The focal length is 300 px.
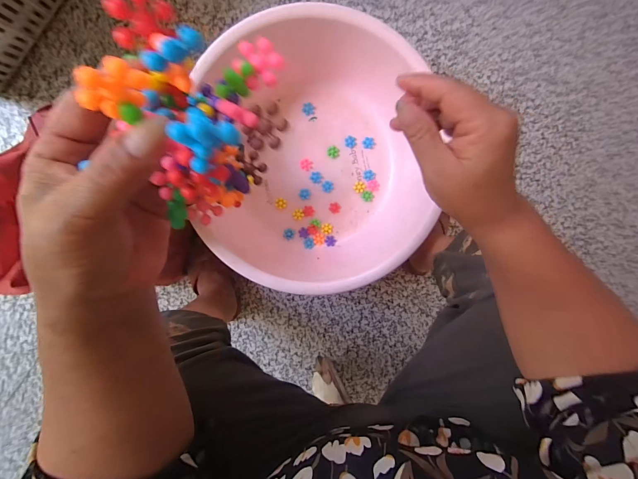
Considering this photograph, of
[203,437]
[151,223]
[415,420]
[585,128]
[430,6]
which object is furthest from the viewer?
[585,128]

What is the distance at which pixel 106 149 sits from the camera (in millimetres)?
125

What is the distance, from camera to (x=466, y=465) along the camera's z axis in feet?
0.770

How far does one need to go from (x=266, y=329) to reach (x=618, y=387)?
25.14 inches

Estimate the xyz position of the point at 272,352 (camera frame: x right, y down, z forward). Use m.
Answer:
(-0.119, 0.285, 0.744)

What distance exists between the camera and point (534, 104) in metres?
0.721

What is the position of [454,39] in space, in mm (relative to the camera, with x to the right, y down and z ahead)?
(312, -460, 679)

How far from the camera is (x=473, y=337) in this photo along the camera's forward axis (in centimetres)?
37.7

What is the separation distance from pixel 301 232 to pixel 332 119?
10.53 inches

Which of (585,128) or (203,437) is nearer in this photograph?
(203,437)

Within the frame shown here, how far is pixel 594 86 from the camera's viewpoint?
0.715 meters

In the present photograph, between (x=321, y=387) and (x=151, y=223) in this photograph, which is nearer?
(x=151, y=223)

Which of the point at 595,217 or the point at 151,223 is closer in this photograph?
the point at 151,223

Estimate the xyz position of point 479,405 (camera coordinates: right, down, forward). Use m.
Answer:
(0.186, 0.192, 0.343)

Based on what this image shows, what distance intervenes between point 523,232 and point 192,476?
0.323m

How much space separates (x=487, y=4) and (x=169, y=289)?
3.261ft

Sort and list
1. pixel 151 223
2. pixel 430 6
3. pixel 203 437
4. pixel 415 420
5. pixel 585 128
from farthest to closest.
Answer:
pixel 585 128 → pixel 430 6 → pixel 415 420 → pixel 203 437 → pixel 151 223

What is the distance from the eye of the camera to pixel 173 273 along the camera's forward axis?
2.052ft

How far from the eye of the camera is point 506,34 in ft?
2.260

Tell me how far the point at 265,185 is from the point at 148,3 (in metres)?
0.557

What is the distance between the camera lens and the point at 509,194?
223 millimetres

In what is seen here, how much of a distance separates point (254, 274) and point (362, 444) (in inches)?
13.79

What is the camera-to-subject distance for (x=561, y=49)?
701mm
